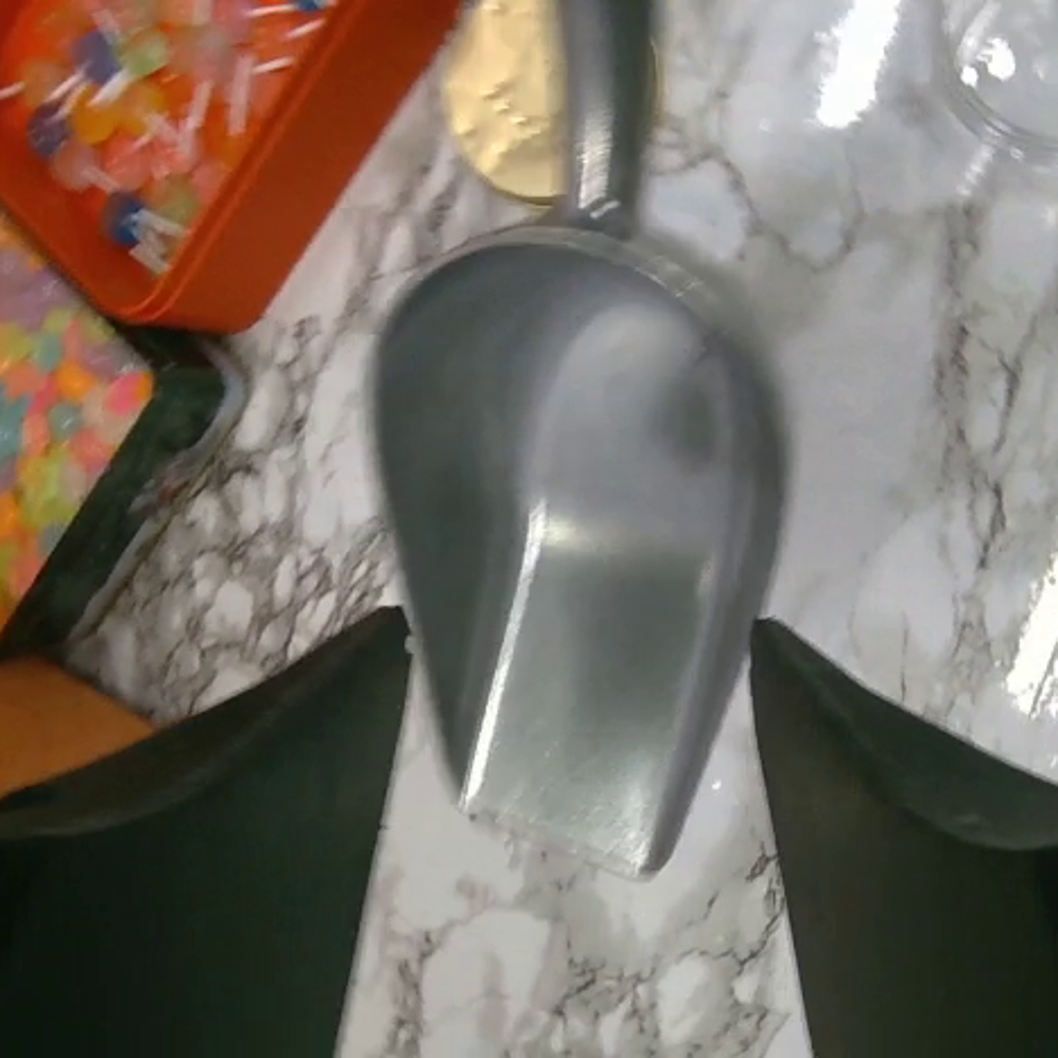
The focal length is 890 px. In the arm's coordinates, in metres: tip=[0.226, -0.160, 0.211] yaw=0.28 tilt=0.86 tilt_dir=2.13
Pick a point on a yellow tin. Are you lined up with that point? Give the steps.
Yellow tin: pixel (5, 405)
Where the gripper would land, going straight down: (684, 579)
Offset right in the picture ≈ -0.349 m
Offset up in the picture ≈ 0.062 m
Picture right, in the arm's axes = (cos(yaw), sin(yaw)) = (cos(0.28), sin(0.28)) = (0.961, 0.276)
Picture up, in the arm's axes = (-sin(yaw), cos(yaw)) = (-0.276, 0.961)
Move = offset right × picture right + offset up × picture up = -0.349 × (0.961, 0.276) + 0.062 × (-0.276, 0.961) = (-0.353, -0.037) m
Target = tip + move = (0.226, -0.160) + (-0.353, -0.037) = (-0.127, -0.197) m
Distance to move = √((-0.353)² + (-0.037)²) = 0.355 m
Lined up (within 0.02 m)? 0.355 ≥ 0.02, so no
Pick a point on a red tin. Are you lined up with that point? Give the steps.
Red tin: pixel (177, 109)
Where the gripper would land, going straight down: (684, 579)
Offset right in the picture ≈ -0.240 m
Offset up in the picture ≈ 0.183 m
Picture right, in the arm's axes = (cos(yaw), sin(yaw)) = (cos(0.28), sin(0.28)) = (0.961, 0.276)
Picture up, in the arm's axes = (-sin(yaw), cos(yaw)) = (-0.276, 0.961)
Move = offset right × picture right + offset up × picture up = -0.240 × (0.961, 0.276) + 0.183 × (-0.276, 0.961) = (-0.281, 0.110) m
Target = tip + move = (0.226, -0.160) + (-0.281, 0.110) = (-0.055, -0.050) m
Distance to move = √((-0.281)² + 0.110²) = 0.302 m
Lined up (within 0.02 m)? 0.302 ≥ 0.02, so no
